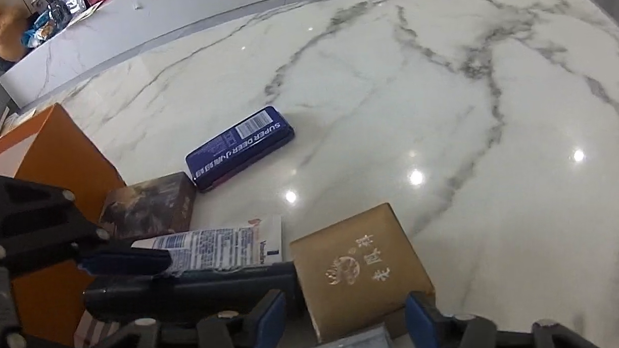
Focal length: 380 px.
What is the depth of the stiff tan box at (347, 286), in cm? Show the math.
Real span ≈ 5.6 cm
Opposite edges: (306, 304), (417, 258)
Span in the image = sqrt((417 - 306)^2 + (304 - 258)^2) = 120 px
Distance = focal length * real span / span in the image = 380 * 5.6 / 120 = 17.7 cm
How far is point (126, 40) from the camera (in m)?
1.562
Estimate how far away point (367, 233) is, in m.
0.187
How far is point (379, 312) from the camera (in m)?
0.165
